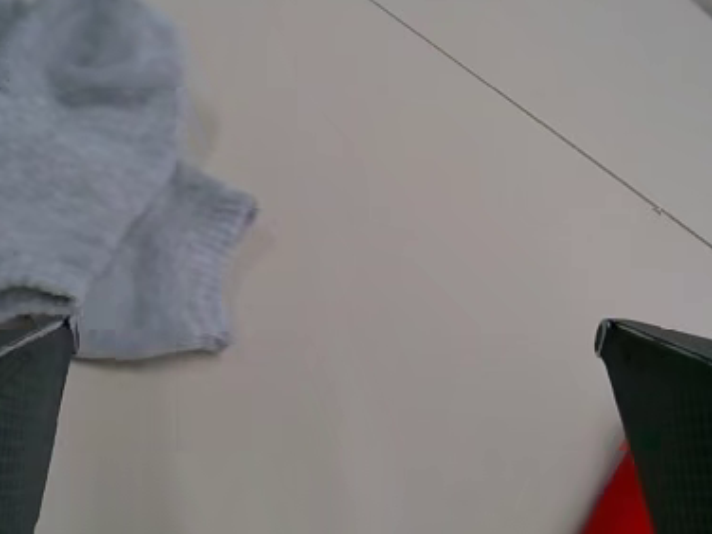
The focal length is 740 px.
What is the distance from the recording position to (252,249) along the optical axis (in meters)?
0.264

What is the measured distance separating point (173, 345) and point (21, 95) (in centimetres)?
11.1

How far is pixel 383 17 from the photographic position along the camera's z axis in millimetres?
443

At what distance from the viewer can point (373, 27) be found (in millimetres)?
429

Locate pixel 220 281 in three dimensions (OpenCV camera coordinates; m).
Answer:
(-0.046, 0.005, 0.247)

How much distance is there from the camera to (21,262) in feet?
0.732

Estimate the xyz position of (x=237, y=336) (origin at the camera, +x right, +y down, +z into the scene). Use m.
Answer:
(-0.038, 0.022, 0.234)

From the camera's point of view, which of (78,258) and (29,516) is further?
(78,258)

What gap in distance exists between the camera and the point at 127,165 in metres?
0.257

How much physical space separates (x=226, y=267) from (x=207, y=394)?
52mm

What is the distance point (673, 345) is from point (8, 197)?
208mm

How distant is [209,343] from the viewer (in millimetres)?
228

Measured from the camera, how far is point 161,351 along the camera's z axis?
0.720 ft

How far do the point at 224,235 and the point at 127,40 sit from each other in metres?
0.086

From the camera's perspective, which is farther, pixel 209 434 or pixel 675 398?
pixel 209 434

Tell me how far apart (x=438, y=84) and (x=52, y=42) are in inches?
8.13

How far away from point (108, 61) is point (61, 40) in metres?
0.020

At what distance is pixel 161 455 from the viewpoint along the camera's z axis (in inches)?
7.83

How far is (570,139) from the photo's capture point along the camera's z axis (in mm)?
410

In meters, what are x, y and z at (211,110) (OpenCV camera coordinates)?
(-0.062, -0.067, 0.317)
